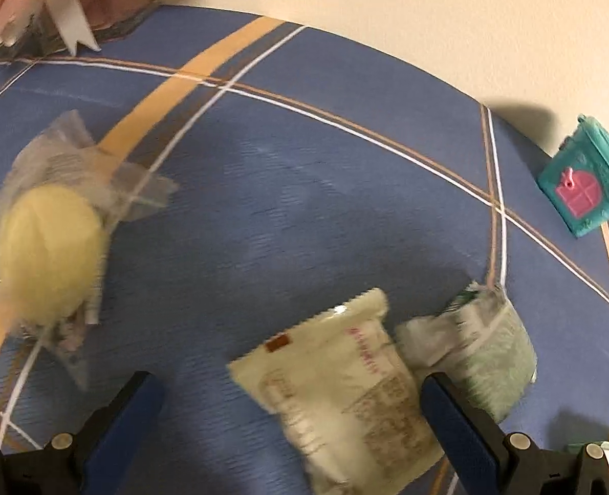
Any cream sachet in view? Yes.
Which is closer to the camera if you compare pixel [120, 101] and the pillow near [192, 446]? No pillow in this image.
